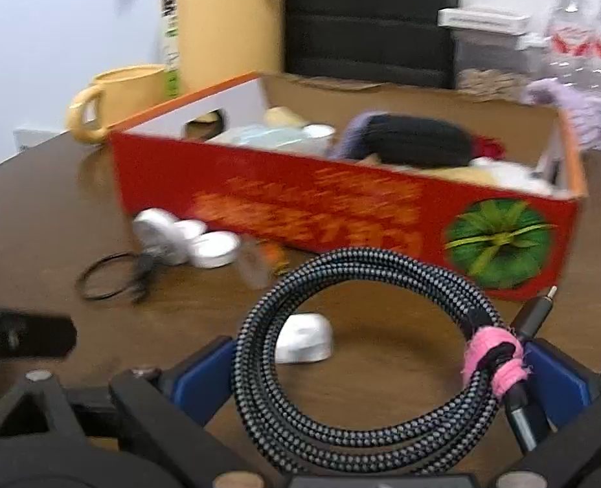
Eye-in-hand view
[request] Camera-to-spot at pixel column 184, row 213 range?
[reply] Approximately 33.9 centimetres
[request] How much distance separates the camera from the spot at pixel column 401, row 483?
[reply] Approximately 5.6 centimetres
[request] Estimate how far from the lens the spot at pixel column 285, row 221 is.
[reply] Approximately 30.2 centimetres
